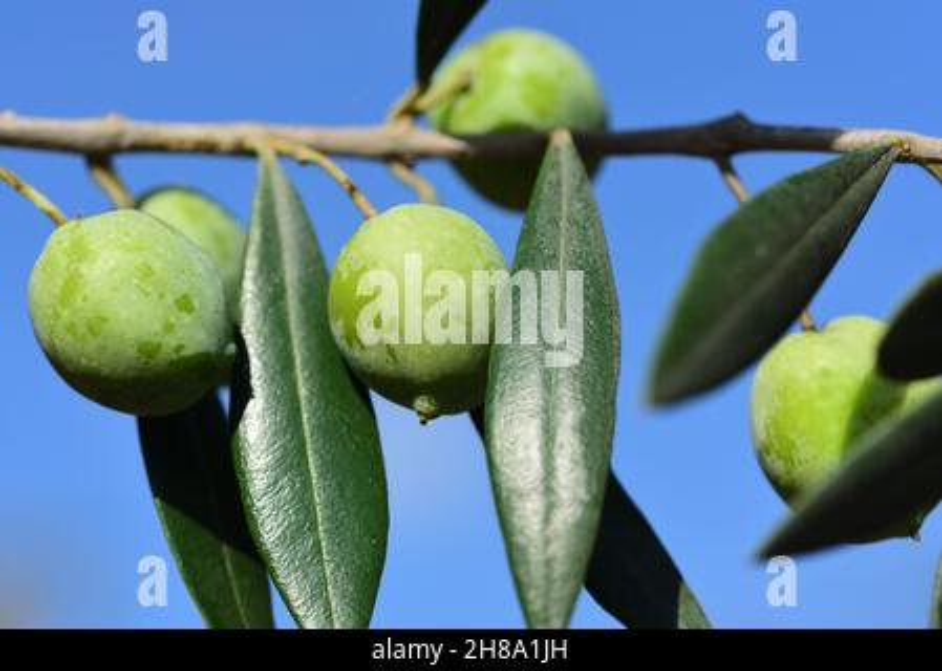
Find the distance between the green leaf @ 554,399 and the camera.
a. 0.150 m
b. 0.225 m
b
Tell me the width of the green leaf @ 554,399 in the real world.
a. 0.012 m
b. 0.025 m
a
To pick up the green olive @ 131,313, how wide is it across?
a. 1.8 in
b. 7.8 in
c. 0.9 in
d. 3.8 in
c
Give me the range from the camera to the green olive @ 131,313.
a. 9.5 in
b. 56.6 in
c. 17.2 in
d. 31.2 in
a
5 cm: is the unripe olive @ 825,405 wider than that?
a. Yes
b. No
b
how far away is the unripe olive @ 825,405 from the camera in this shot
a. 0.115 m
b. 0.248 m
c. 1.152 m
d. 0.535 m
b
